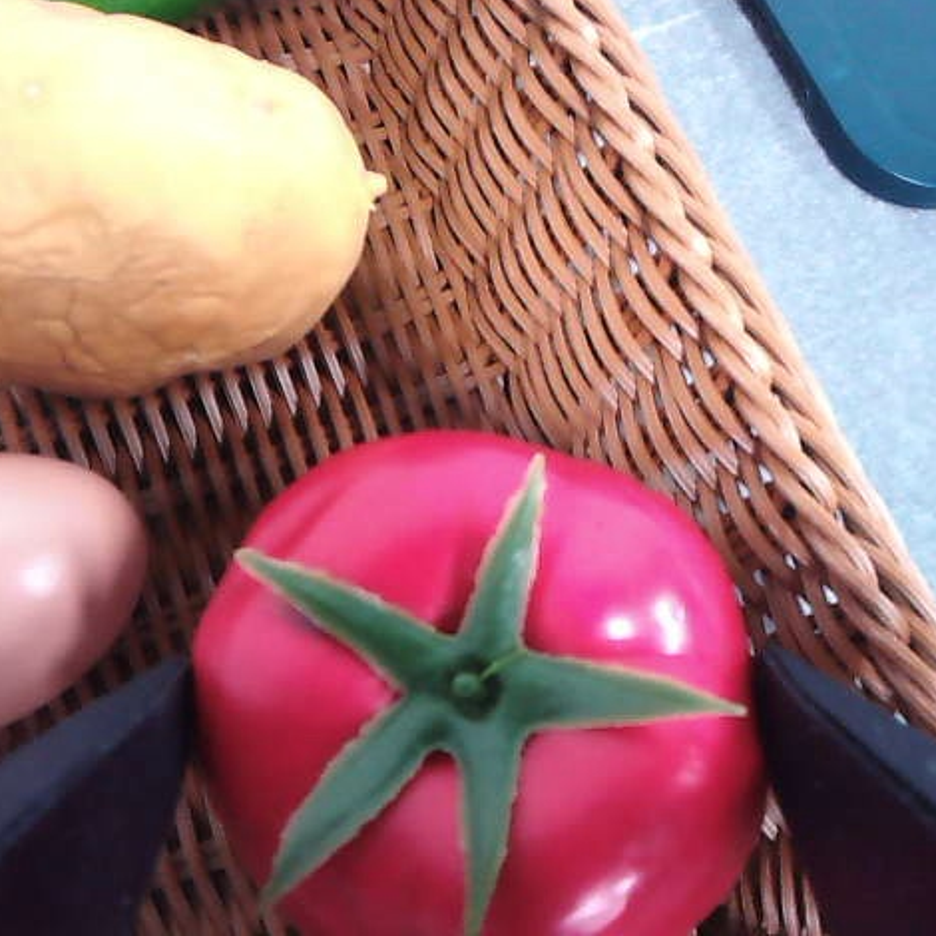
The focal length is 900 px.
| TCP correction for the wicker basket @ x=622, y=279 | 23 mm to the right, 46 mm up |
| range to the tomato @ x=484, y=678 from gripper tips | 16 mm |
| fingertips to the wicker basket @ x=622, y=279 along approach axis | 50 mm |
